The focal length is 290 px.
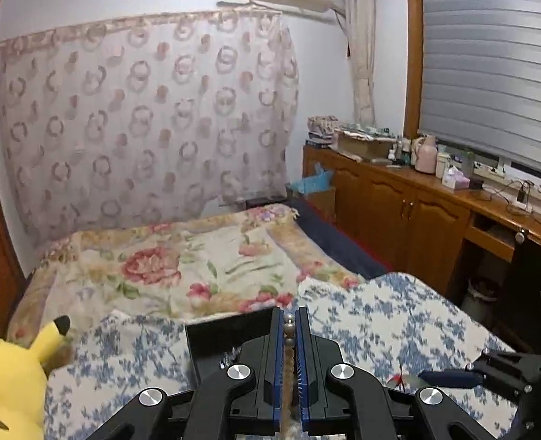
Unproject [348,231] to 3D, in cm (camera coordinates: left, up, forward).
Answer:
(-56.3, -8.1, 200.1)

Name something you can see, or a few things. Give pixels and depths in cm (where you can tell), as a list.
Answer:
- pearl necklace [288,375]
- bed [198,264]: 109.5 cm

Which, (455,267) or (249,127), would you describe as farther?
(249,127)

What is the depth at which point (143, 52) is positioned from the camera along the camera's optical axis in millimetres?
1578

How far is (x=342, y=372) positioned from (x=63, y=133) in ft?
7.057

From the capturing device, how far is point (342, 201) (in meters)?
2.026

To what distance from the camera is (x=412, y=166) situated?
1728 millimetres

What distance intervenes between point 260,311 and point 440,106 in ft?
6.374

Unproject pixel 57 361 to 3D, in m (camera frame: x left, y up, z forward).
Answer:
(0.567, -0.346, 0.518)

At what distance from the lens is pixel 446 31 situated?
1353mm

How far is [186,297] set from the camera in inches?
34.96

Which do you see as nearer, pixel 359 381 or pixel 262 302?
pixel 359 381

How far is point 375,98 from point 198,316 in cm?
207.7

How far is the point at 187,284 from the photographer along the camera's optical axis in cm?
96.7

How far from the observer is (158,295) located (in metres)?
0.890

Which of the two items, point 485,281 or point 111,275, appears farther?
point 485,281

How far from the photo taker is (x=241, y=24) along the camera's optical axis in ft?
5.819

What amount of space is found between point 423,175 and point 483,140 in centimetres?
49.7
